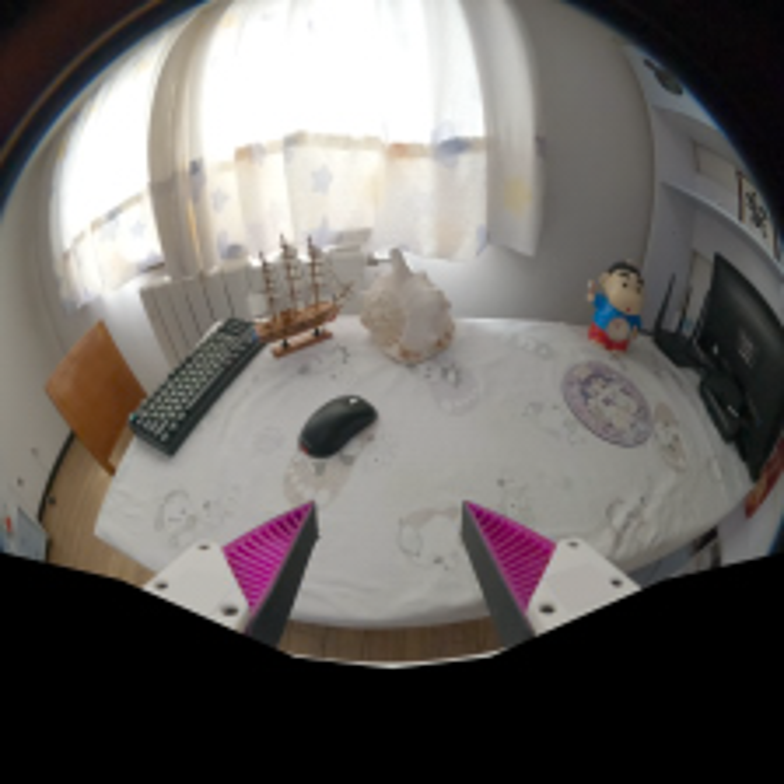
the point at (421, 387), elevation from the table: 0.0cm
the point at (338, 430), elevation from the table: 2.1cm
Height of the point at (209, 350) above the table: 4.2cm
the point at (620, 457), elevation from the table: 0.0cm
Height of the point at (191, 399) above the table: 3.6cm
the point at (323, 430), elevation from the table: 2.6cm
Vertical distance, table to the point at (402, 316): 8.0cm
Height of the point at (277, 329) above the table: 6.7cm
